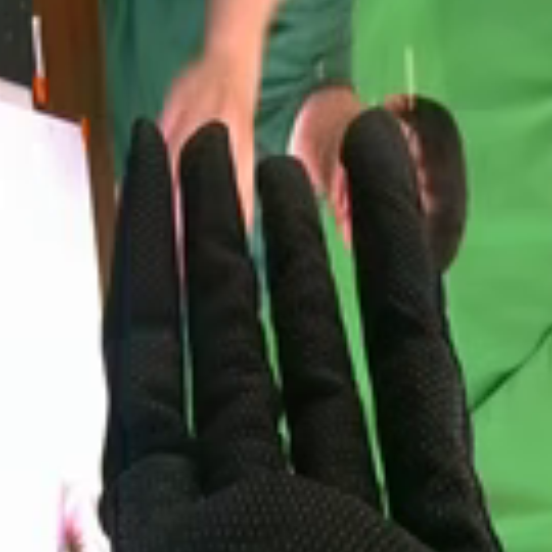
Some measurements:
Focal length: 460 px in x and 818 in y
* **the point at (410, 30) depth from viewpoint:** 1.361 m
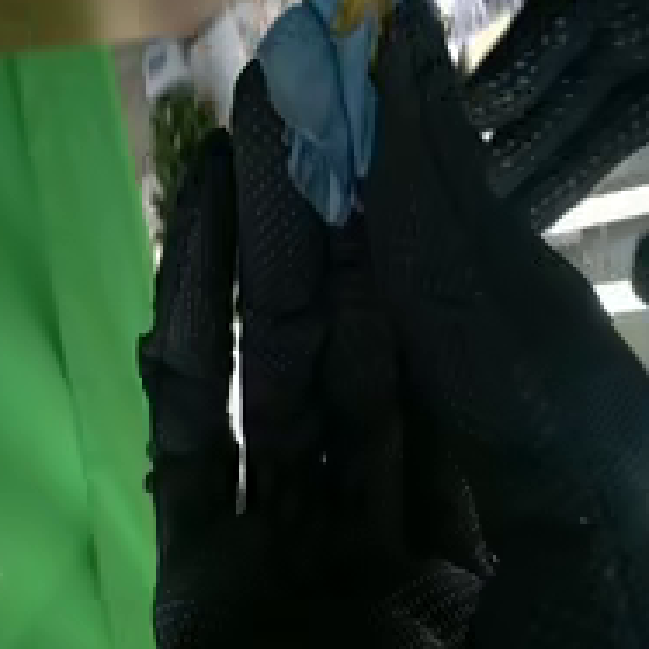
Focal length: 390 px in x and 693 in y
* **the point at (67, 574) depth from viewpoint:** 1.122 m
